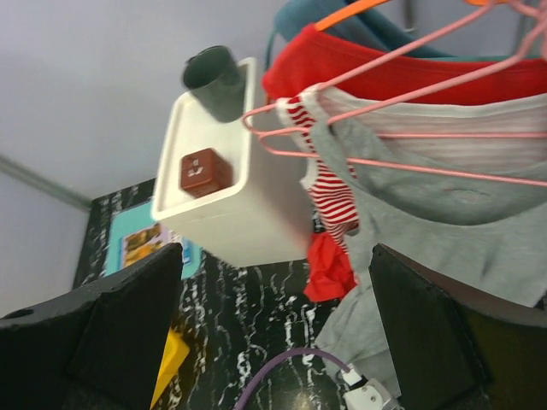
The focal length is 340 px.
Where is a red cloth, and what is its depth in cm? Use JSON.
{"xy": [331, 272], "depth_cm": 59.1}
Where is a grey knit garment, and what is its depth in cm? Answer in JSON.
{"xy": [475, 231], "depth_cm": 30.7}
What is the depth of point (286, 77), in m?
0.281
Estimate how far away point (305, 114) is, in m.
0.291
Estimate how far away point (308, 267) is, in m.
0.660
